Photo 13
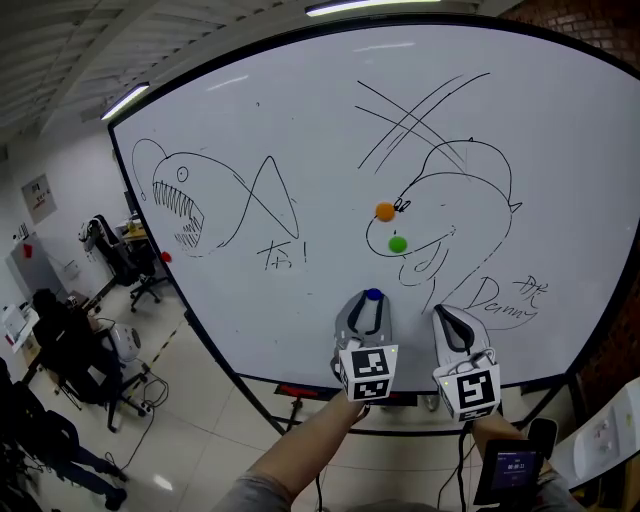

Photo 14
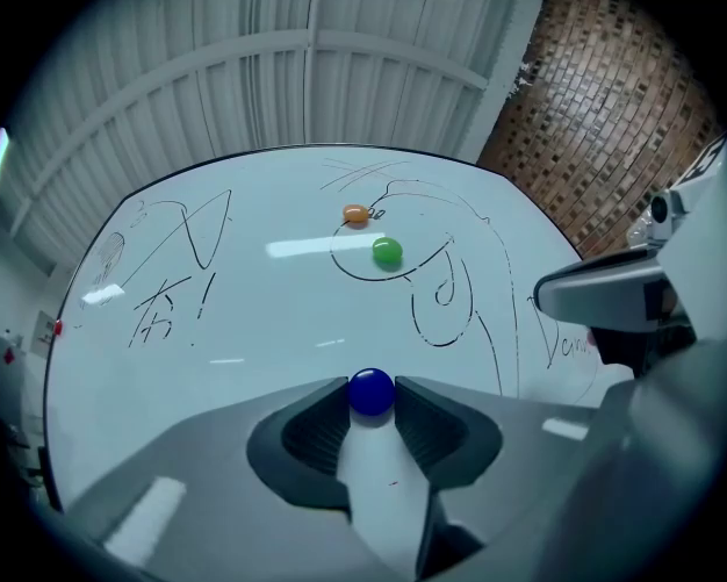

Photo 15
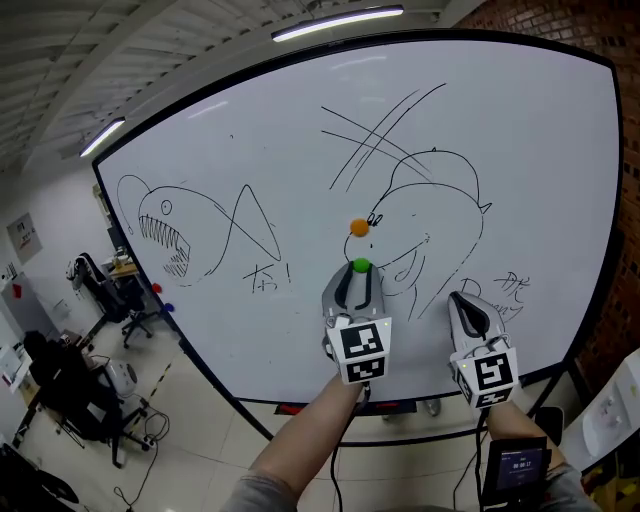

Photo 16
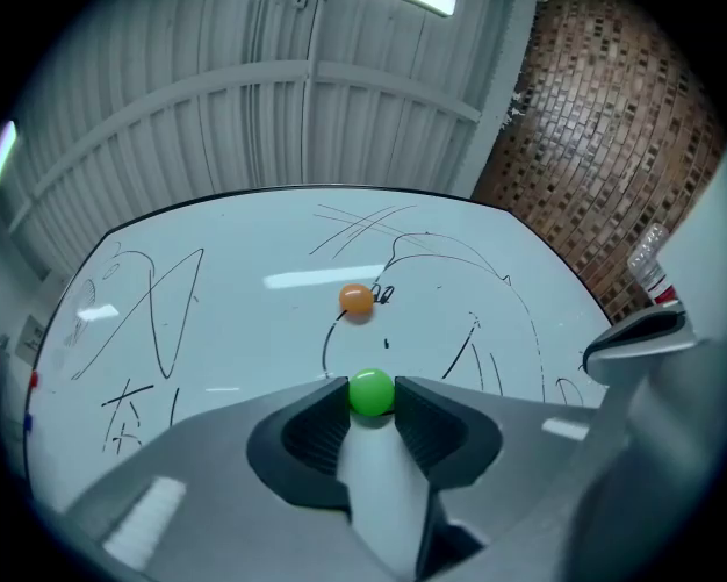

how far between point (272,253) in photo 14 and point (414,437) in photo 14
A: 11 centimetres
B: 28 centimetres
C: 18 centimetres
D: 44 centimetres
C: 18 centimetres

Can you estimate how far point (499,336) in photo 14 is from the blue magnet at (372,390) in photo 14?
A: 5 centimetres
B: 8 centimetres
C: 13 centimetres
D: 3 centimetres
C: 13 centimetres

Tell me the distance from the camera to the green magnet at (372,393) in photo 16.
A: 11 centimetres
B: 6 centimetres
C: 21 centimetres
A: 11 centimetres

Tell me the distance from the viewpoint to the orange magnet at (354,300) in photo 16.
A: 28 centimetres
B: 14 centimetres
B: 14 centimetres

